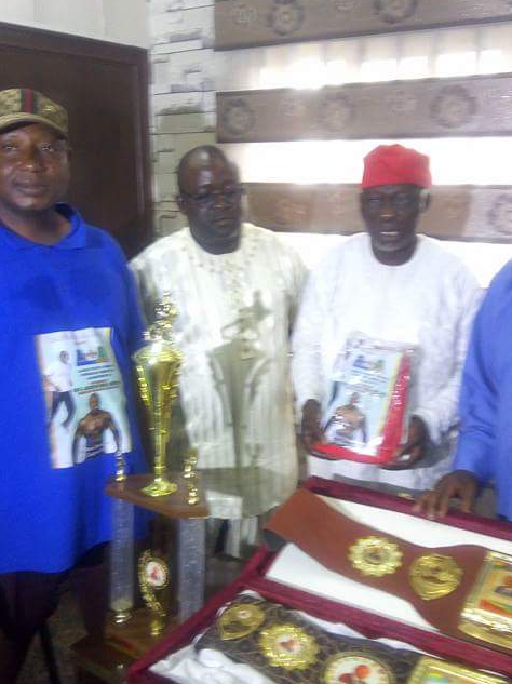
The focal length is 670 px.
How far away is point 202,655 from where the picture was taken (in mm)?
1016

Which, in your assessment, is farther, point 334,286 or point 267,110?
point 267,110

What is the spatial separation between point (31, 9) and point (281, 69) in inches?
41.1

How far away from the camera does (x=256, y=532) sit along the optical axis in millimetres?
2439

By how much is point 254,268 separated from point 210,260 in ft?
0.49

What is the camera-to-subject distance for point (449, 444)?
2057mm

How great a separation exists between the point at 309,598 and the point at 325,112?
2100 millimetres

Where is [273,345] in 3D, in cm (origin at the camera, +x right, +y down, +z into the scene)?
(6, 1, 219)

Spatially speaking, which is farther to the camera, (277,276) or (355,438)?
(277,276)

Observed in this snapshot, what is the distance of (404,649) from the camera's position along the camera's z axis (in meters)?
1.01

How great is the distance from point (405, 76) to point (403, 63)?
48 mm

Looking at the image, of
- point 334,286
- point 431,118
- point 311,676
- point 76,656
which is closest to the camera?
point 311,676

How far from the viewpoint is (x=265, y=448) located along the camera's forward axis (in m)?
2.23

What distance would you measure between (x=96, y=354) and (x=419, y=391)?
3.05ft

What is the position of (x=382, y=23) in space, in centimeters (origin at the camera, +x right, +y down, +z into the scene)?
(48, -121, 249)

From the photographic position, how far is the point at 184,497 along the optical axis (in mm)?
1357

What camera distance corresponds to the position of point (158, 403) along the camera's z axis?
1.45m

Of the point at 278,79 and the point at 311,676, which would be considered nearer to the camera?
the point at 311,676

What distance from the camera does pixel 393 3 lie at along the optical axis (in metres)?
2.46

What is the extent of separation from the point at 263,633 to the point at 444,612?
0.29 m

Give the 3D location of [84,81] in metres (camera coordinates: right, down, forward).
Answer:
(-0.77, -1.17, 2.98)

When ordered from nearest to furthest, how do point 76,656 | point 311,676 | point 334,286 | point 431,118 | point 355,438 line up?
1. point 311,676
2. point 76,656
3. point 355,438
4. point 334,286
5. point 431,118

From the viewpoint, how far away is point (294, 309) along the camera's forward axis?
2285mm
